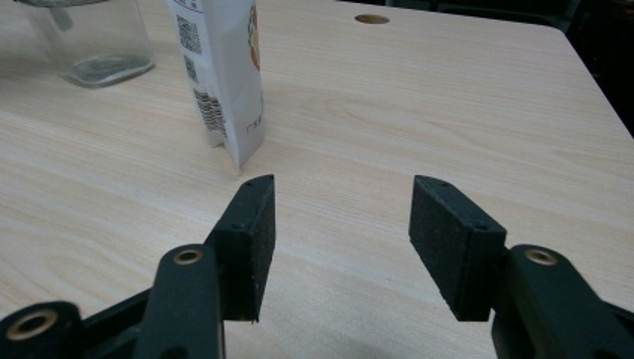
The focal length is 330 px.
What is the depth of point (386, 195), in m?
0.186
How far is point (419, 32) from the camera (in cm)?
41.5
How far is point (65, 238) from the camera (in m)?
0.157
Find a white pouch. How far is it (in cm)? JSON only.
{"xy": [217, 23], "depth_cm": 14.4}
